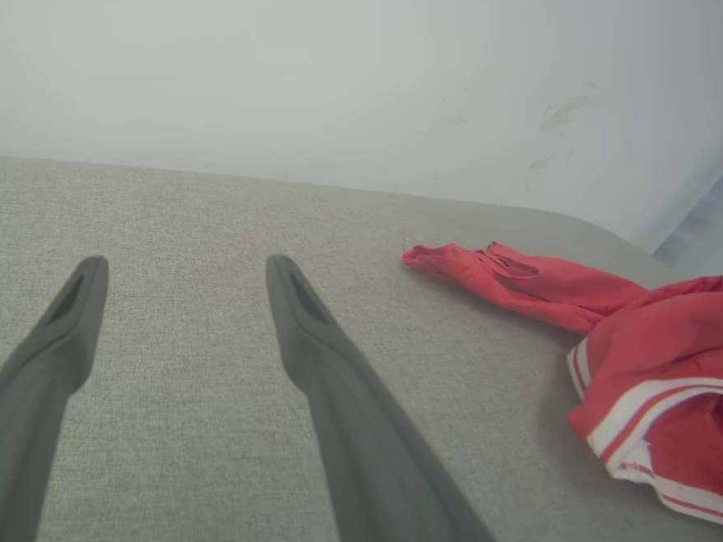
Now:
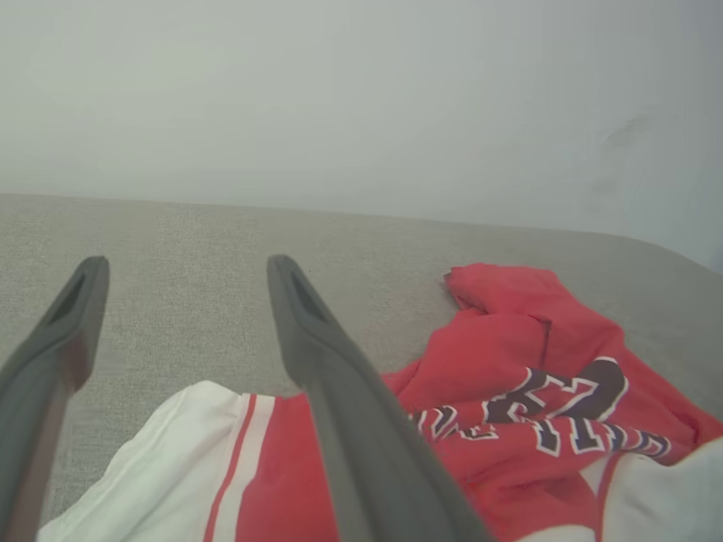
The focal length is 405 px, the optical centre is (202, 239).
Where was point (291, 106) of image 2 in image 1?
[240, 68]
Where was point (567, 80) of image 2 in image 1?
[512, 56]
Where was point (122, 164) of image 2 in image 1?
[58, 124]
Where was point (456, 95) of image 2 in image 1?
[405, 66]
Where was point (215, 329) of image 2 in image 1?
[142, 294]
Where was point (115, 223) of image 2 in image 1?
[40, 182]
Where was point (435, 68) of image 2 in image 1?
[386, 36]
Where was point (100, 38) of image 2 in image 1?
out of view
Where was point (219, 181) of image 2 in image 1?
[164, 146]
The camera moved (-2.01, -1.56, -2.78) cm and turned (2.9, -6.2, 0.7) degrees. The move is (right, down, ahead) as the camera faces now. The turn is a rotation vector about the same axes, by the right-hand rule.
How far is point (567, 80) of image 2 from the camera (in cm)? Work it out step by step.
Match in image 1: (512, 56)
Lens distortion: too large to triangulate
Depth by eye: about 59.6 cm
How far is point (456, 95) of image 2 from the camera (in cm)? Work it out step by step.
Match in image 1: (405, 66)
Lens distortion: small
Corrected for the turn = (405, 66) rotated by (-2.9, 6.2, -0.7) degrees = (456, 77)
Shift in y = 77 - 95 = -18 px
Pixels from centre = 77 - 239 = -162 px
Depth = (focal length * move down - pixels from centre * move ahead) / shift = (405 * (-1.56) - (-162) * (-2.78)) / (-18) = (-631.8 - 450.36) / (-18) = -1082.16 / (-18) = 60.1 cm
